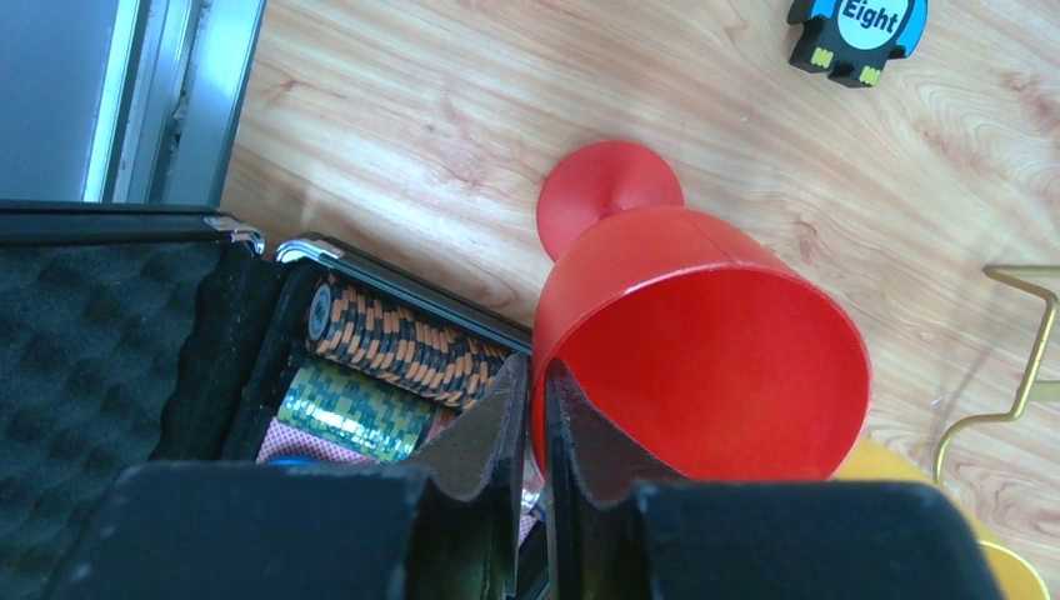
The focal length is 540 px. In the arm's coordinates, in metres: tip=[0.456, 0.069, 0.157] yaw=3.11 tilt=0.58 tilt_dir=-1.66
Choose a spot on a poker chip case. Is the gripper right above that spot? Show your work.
Poker chip case: pixel (156, 346)
Spot straight below the gripper: (526, 254)
Offset right in the image: about -0.164 m
Offset up in the image: about -0.030 m
Image right, in the arm's axes = (cos(yaw), sin(yaw)) = (cos(3.11), sin(3.11)) = (-1.000, 0.032)
Image up, in the arm's axes = (-sin(yaw), cos(yaw)) = (-0.032, -1.000)
Move = offset right * image right + offset up * image up = -0.164 * (-1.000, 0.032) + (-0.030) * (-0.032, -1.000) = (0.165, 0.025) m
Goal = tip + move = (0.456, 0.069) + (0.165, 0.025) = (0.621, 0.094) m
Length of the move = sqrt(0.165^2 + 0.025^2) = 0.167 m
Lined up (within 0.02 m)? 0.167 >= 0.02, so no
